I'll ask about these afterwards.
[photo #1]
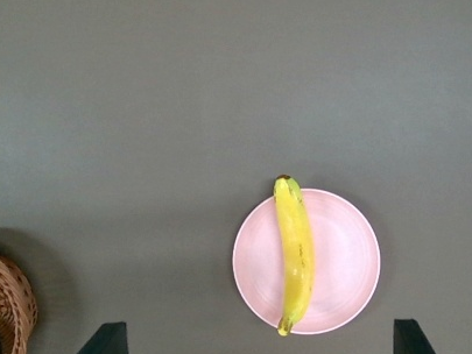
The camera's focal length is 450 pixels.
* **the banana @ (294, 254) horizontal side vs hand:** right
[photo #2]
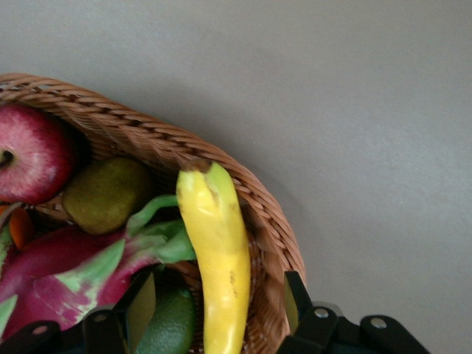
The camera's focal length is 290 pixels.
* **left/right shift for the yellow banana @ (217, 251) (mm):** 2 left
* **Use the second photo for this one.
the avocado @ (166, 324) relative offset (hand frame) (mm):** 44 left, then 60 down, then 50 forward
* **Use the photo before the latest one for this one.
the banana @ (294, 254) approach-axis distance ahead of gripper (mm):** 404
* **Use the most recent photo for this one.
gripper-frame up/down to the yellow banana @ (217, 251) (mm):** 9 up
